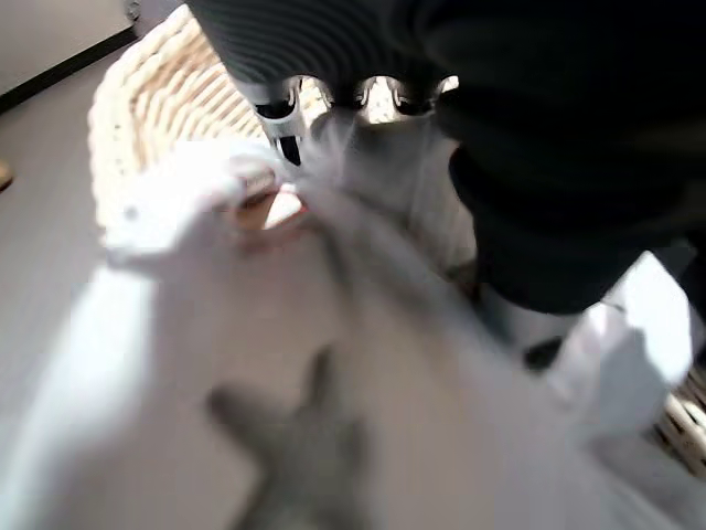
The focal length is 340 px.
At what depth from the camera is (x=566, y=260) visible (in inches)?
2.44

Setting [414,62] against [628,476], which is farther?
[628,476]

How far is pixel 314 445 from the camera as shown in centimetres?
9.8

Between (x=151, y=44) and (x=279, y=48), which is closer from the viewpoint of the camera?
(x=279, y=48)

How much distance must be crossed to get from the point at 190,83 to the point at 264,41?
0.163 metres

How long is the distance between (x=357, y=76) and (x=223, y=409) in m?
0.096

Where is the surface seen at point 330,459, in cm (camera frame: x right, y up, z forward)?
(-0.8, -4.8, 9.6)

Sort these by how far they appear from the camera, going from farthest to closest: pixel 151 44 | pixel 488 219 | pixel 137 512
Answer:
pixel 151 44, pixel 137 512, pixel 488 219

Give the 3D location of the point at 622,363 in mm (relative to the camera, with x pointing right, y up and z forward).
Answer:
(75, -23, 99)

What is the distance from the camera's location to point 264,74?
0.078 metres

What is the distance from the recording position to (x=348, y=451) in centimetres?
9.5

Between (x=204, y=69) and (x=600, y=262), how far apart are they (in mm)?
227

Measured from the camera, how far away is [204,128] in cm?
20.0

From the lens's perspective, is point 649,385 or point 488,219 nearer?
point 488,219

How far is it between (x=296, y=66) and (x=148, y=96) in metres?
0.155

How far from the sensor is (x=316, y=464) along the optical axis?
9.5 cm

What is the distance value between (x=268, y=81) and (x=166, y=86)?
14.9 cm

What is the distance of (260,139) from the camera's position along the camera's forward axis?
17.5 cm

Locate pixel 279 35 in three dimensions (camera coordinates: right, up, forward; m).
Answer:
(-0.016, 0.048, 0.067)

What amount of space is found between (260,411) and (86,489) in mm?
47

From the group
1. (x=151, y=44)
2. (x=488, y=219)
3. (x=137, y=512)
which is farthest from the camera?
(x=151, y=44)

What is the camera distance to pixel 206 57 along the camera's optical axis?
0.199 m

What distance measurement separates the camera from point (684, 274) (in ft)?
0.346
